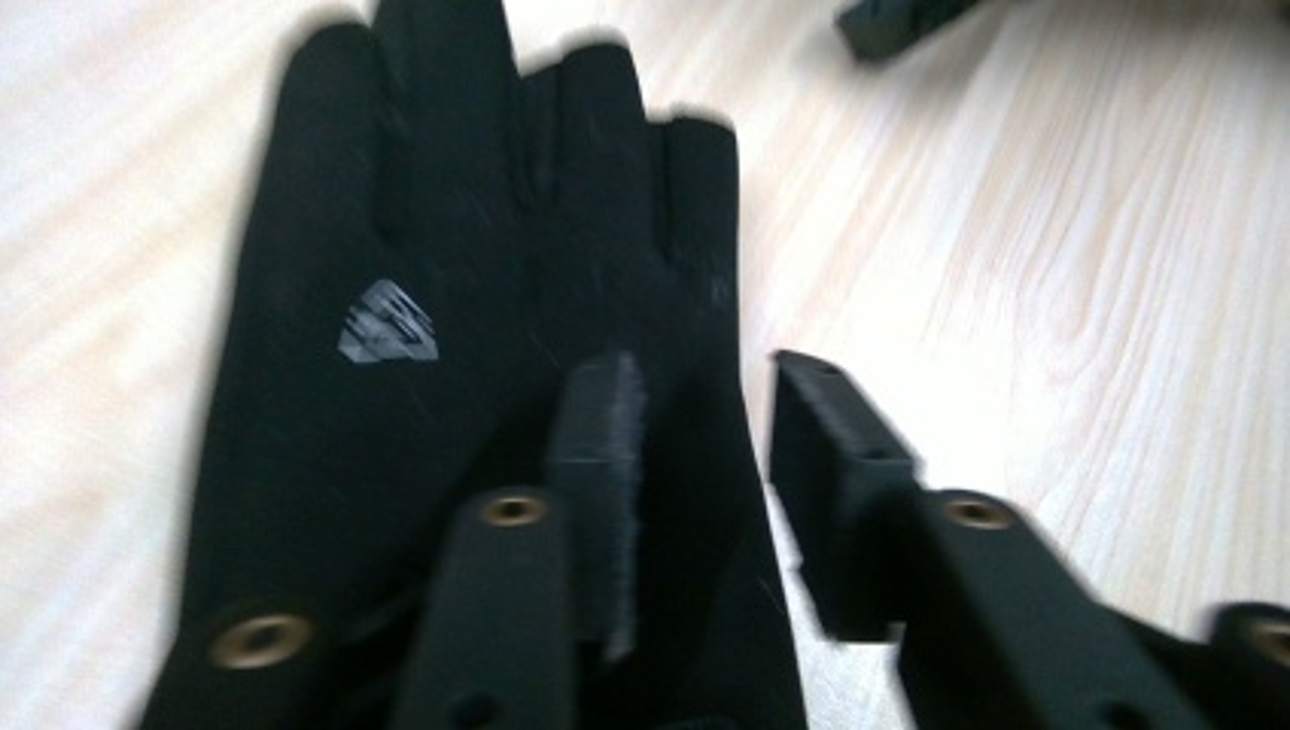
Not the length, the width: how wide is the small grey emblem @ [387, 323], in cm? 1.6
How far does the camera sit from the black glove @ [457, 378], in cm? 13.4
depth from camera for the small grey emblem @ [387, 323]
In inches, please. 5.3
